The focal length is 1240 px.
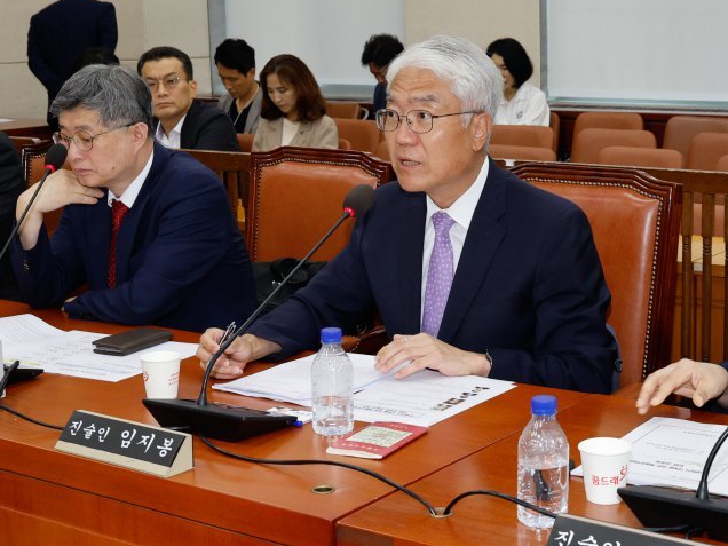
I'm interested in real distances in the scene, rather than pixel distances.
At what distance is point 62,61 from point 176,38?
2.16 meters

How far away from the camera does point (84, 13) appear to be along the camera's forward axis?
7604 mm

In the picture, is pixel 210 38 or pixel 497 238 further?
pixel 210 38

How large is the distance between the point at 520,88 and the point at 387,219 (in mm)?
4546

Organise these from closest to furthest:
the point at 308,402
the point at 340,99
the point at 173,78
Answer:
the point at 308,402 < the point at 173,78 < the point at 340,99

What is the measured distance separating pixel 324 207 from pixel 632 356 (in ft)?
3.12

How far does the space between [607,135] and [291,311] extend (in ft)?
13.4

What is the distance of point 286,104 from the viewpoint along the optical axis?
5846mm

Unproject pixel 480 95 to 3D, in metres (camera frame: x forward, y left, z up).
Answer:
(2.31, -0.22, 0.33)

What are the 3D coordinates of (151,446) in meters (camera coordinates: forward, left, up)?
(1.69, 0.29, -0.24)

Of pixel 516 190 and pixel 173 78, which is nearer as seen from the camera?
pixel 516 190

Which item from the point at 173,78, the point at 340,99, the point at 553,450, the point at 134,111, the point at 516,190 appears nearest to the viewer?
the point at 553,450

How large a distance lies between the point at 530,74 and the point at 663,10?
1.50 meters

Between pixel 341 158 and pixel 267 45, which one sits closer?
pixel 341 158

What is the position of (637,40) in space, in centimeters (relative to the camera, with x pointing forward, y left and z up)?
(799, -176, 150)

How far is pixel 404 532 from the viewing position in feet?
4.66

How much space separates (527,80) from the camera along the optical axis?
281 inches

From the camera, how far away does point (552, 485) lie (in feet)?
4.83

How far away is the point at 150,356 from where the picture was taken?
75.7 inches

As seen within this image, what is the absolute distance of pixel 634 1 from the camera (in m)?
7.95

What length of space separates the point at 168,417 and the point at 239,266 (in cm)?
108

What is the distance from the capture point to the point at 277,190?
3152 millimetres

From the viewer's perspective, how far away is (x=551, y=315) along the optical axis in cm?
224
